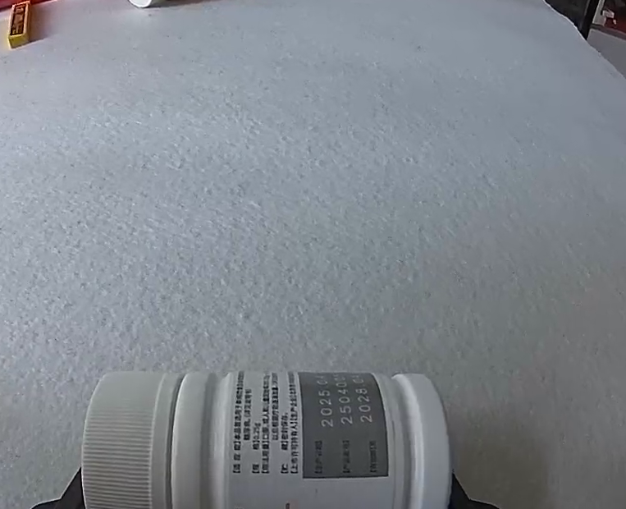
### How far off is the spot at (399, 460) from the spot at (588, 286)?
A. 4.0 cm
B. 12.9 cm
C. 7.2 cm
B

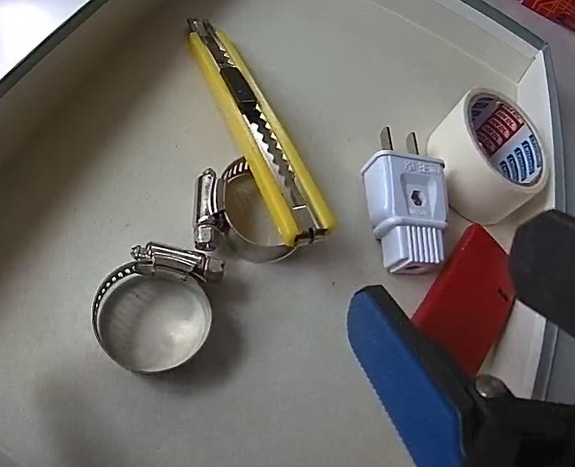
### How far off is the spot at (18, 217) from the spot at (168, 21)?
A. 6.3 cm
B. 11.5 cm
B

